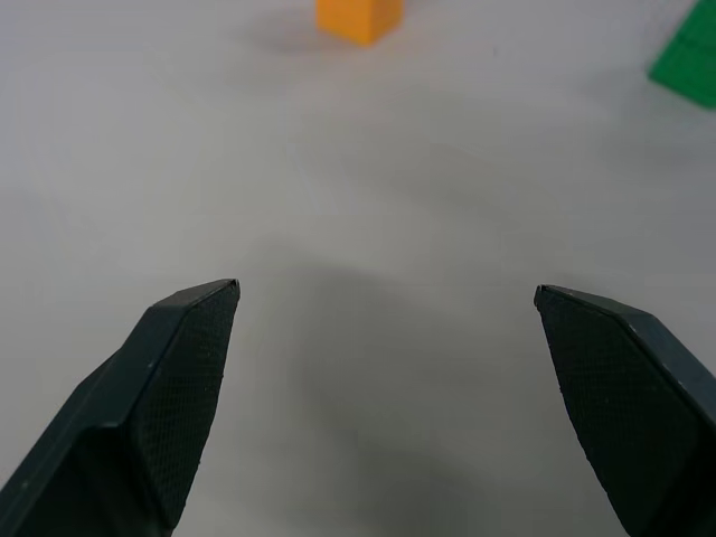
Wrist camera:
What distance is point (685, 395) from the camera at? -> Approximately 5.9 centimeters.
What's the distance to point (565, 378) from the camera position? -> Approximately 8.5 centimeters.
Please report the distance between the lens and point (191, 351). -> 7.2 centimeters from the camera.
So how far away from us is point (371, 297) in this picture? -> 12.1 centimeters or so.
How much more distant from the viewpoint is point (317, 266) than point (177, 358)? -> It's 6.0 centimeters deeper.
Quick one: depth of point (114, 371)? -> Around 6.1 centimeters.
